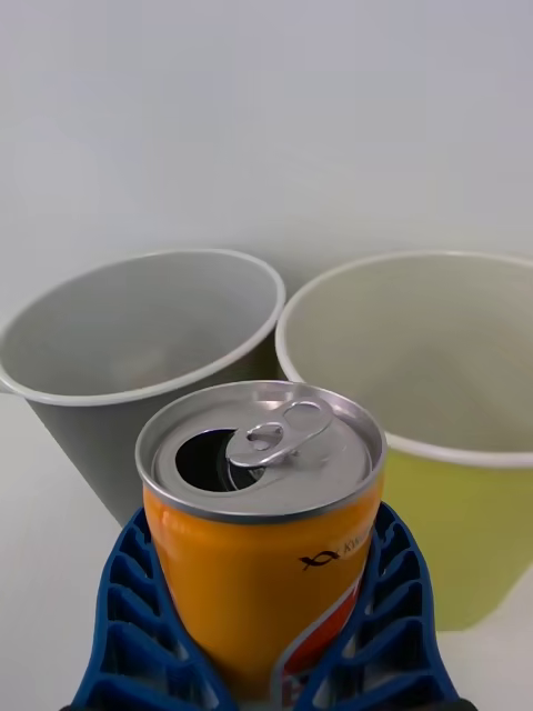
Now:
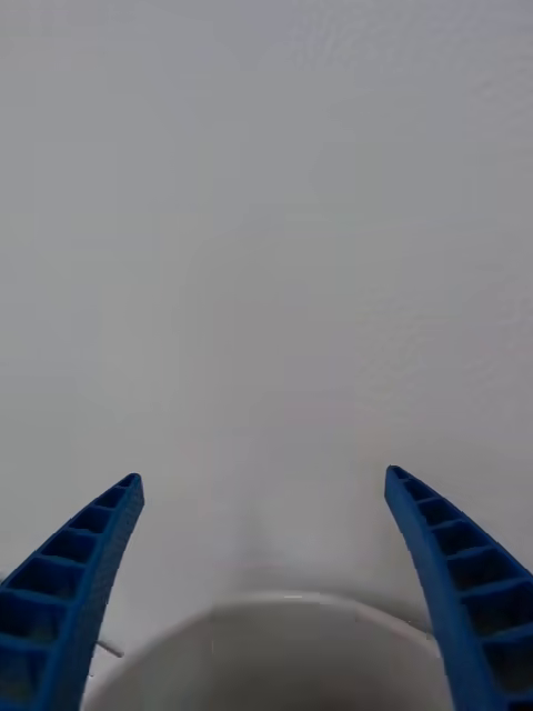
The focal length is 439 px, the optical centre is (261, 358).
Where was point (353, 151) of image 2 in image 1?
out of view
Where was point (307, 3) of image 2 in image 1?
out of view
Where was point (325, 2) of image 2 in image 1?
out of view
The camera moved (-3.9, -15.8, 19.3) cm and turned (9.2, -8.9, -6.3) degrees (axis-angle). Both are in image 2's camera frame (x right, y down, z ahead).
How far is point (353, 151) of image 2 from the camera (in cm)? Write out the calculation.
Same point in image 1: out of view, so can't triangulate
Estimated depth ≈ 18.9 cm
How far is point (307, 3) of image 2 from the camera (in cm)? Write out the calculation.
Same point in image 1: out of view, so can't triangulate
Estimated depth ≈ 18.7 cm
